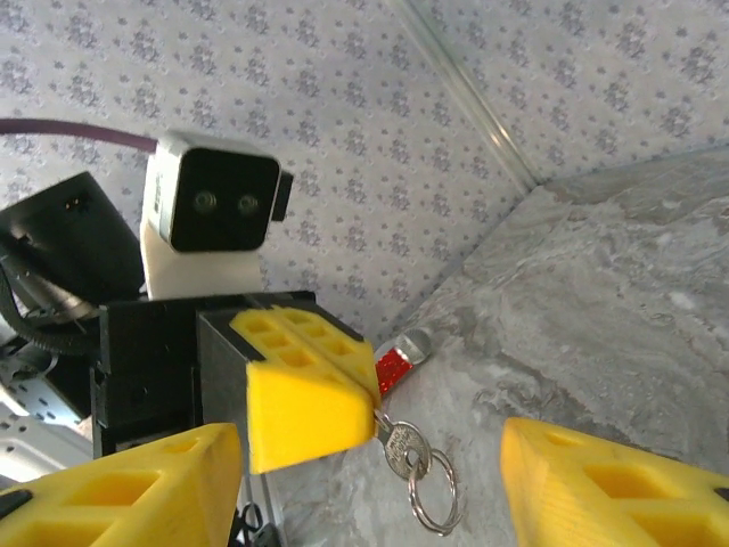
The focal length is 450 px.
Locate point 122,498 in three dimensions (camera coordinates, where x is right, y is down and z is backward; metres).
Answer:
(-0.041, 0.037, -0.073)

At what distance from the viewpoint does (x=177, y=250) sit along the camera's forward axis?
0.167m

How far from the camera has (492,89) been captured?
82.7 centimetres

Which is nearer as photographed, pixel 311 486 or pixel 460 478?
pixel 460 478

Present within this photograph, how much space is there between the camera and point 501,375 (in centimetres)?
49.7

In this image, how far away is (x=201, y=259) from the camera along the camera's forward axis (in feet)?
0.592

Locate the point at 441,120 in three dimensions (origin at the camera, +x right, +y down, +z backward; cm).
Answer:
(14.6, -29.8, -85.9)

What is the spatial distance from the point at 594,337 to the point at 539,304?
112mm

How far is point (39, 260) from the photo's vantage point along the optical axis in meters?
0.203

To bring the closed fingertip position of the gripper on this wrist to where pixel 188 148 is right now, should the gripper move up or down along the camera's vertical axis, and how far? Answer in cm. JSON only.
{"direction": "up", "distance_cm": 7.9}

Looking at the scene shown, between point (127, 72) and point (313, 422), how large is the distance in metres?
0.755

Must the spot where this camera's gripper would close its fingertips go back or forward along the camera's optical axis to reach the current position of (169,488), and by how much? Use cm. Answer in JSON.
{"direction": "back", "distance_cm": 2.8}

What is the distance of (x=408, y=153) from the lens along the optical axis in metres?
0.843

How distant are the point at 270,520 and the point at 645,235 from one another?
0.593 meters

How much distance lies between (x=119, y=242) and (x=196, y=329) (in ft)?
0.320

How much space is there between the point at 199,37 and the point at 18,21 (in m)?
0.247

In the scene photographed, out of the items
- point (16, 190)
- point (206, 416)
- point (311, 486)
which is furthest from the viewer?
point (16, 190)

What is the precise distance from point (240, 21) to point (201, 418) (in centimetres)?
75.7

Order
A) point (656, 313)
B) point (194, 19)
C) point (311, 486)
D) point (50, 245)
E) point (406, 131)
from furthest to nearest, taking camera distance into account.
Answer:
point (406, 131), point (194, 19), point (311, 486), point (656, 313), point (50, 245)

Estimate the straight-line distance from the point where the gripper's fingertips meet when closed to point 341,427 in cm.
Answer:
3.8

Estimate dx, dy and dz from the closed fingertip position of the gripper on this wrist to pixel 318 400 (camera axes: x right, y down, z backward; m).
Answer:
(-0.015, 0.002, -0.036)

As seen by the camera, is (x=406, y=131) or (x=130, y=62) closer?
(x=130, y=62)

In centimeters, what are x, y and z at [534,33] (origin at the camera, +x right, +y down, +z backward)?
(25.8, -36.8, -67.5)

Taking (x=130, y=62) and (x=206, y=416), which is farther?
(x=130, y=62)

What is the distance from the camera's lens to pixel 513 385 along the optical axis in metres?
0.474

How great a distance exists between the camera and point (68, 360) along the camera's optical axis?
0.809ft

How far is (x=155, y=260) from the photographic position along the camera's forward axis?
0.174m
